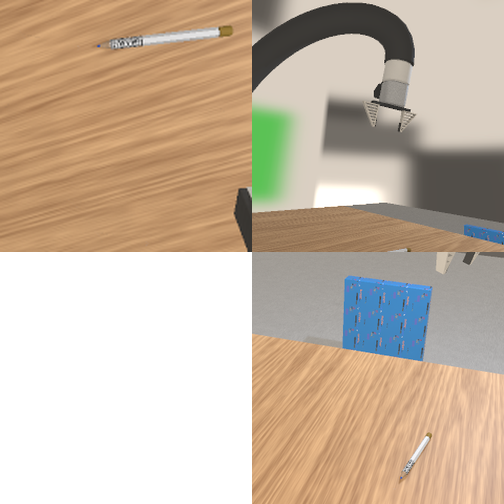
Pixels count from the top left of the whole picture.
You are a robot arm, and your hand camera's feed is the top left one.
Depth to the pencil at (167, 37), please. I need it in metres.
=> 0.332 m
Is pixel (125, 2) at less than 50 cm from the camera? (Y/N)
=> Y
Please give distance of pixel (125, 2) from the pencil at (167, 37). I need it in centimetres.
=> 4.2 cm
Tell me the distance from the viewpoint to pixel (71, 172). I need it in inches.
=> 14.5 in
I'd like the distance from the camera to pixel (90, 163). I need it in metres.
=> 0.365 m
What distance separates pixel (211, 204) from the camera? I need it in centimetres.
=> 37.3 cm
